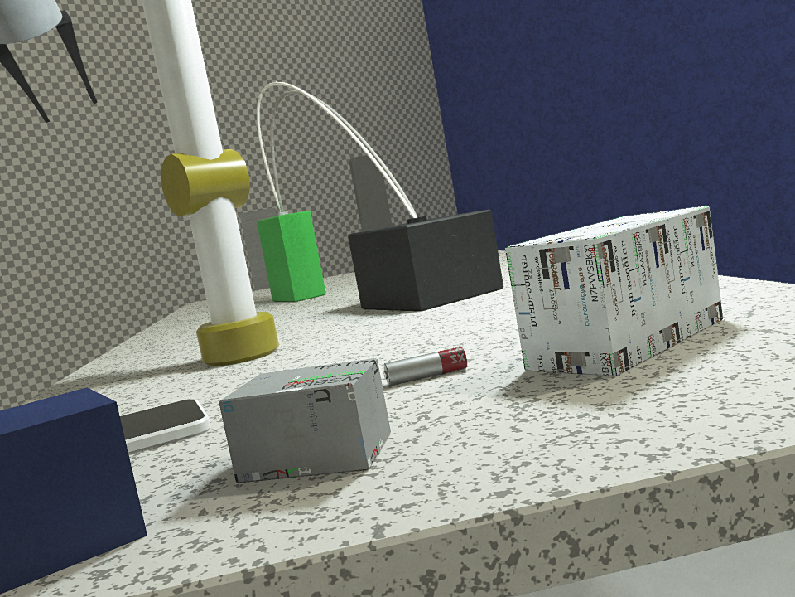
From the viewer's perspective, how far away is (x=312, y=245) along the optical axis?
1.06 meters

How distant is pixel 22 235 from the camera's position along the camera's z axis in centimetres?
345.2

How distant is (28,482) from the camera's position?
0.24 m

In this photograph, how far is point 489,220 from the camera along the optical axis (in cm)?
76.7

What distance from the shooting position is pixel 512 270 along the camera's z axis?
0.40m

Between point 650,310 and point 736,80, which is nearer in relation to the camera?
point 650,310

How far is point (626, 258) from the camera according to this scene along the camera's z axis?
0.37 metres

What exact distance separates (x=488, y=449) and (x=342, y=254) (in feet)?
13.94

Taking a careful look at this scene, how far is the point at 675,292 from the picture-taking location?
40.7cm

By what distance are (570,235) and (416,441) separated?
158 millimetres

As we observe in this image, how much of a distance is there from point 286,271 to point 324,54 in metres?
3.72

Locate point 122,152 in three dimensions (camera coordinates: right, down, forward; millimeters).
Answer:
(-1449, -772, 3729)

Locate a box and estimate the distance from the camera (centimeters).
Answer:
(614,291), 36.5 centimeters

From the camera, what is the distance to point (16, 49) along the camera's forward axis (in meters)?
3.44

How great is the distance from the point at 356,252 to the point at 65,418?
0.56 m

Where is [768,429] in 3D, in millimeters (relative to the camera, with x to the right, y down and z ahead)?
(137, 48, 262)

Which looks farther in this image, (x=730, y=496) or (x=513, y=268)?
(x=513, y=268)

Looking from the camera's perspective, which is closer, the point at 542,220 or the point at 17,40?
the point at 17,40
